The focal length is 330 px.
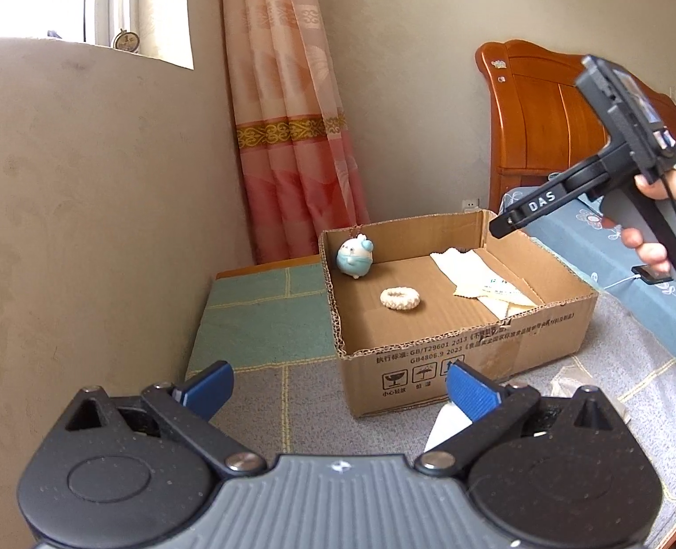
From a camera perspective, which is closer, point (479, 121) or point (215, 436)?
point (215, 436)

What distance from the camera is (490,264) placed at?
430 millimetres

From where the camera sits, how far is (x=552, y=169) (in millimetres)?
1095

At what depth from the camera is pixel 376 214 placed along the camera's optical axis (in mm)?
1317

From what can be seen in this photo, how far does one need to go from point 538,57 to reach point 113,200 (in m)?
1.53

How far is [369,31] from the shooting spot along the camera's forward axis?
3.245ft

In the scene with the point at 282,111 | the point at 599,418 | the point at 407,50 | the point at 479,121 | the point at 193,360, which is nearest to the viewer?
the point at 599,418

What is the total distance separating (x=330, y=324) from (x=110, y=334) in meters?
0.24

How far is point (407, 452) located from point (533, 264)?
266 mm

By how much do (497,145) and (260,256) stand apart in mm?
957

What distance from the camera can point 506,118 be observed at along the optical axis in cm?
102.4

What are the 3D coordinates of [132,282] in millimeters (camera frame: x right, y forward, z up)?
(-195, 270, -6)

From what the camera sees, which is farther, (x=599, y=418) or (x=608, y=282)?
(x=608, y=282)

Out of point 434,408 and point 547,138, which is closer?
point 434,408

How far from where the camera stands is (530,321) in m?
0.23

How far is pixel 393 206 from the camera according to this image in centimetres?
131.5

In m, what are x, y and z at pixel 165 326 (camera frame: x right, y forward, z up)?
(-0.190, 0.325, -0.056)

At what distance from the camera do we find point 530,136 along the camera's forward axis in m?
1.05

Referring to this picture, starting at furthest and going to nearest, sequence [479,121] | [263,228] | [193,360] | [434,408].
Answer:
[479,121]
[263,228]
[193,360]
[434,408]

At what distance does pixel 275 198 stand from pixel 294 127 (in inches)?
7.59

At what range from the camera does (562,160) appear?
1082 mm

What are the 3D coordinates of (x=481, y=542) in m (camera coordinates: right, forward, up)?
(0.022, 0.035, -0.042)

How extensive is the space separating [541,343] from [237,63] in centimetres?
86.4
